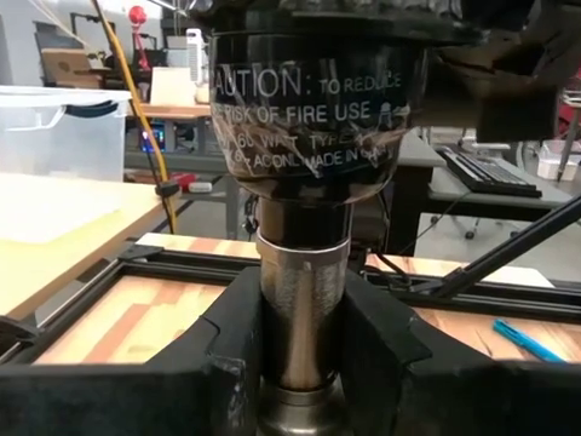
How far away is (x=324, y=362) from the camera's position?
8.9cm

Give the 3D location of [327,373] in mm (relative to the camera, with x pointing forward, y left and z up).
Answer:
(91, -8, -36)

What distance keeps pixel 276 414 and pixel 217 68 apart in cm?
7.5

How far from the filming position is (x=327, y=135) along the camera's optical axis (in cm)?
7.0

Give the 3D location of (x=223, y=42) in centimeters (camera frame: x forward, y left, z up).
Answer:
(7.0, 1.2, 3.1)

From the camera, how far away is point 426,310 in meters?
0.518

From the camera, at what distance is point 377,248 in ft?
2.085

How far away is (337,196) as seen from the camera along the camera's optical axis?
7.5 centimetres

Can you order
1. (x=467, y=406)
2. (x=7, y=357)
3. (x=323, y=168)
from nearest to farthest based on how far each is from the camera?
1. (x=467, y=406)
2. (x=323, y=168)
3. (x=7, y=357)

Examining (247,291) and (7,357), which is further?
(7,357)

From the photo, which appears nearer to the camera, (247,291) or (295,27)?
(295,27)

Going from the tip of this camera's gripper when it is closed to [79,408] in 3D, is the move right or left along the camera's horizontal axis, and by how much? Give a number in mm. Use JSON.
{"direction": "left", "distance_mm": 21}

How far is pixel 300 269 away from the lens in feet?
0.266

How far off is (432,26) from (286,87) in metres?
0.027

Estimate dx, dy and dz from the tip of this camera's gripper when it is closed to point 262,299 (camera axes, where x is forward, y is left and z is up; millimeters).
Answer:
(-21, 9, 1)

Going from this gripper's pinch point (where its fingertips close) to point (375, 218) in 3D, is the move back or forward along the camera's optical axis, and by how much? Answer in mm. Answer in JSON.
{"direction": "forward", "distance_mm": 511}

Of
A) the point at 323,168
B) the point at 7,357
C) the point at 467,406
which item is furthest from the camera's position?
the point at 7,357

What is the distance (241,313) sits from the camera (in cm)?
7.7

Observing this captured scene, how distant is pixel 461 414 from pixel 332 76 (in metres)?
0.053

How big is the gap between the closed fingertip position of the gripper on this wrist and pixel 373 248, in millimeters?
543

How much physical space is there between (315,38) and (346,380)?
71mm

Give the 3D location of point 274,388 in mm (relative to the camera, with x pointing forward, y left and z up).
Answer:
(90, 4, -39)

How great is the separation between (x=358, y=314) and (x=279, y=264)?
0.76 inches

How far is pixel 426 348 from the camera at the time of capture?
0.066 meters

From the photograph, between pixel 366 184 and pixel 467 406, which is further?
pixel 366 184

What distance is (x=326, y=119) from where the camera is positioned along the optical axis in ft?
0.225

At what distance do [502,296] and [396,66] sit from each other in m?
0.567
